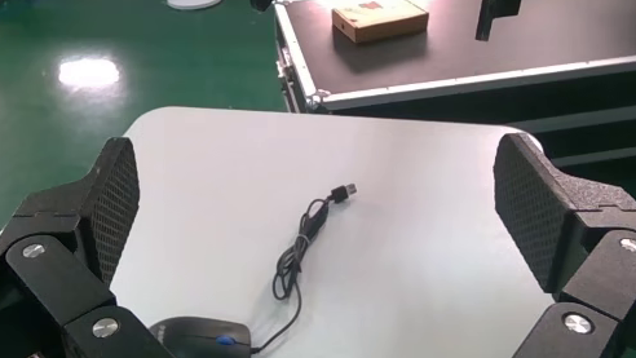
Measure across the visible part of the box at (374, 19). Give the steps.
True size ≈ 26.1 cm
Endpoints: (335, 27), (424, 11)
Size in pixels = sqrt((424 - 335)^2 + (27 - 11)^2) = 90 px
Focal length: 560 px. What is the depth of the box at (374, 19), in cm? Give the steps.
Depth = focal length * true size / size in pixels = 560 * 26.1 / 90 = 162.4 cm
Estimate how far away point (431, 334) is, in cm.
51.1
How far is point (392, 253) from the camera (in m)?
0.595
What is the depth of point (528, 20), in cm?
169.5
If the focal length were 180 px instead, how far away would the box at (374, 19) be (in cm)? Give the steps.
Depth = focal length * true size / size in pixels = 180 * 26.1 / 90 = 52.2 cm
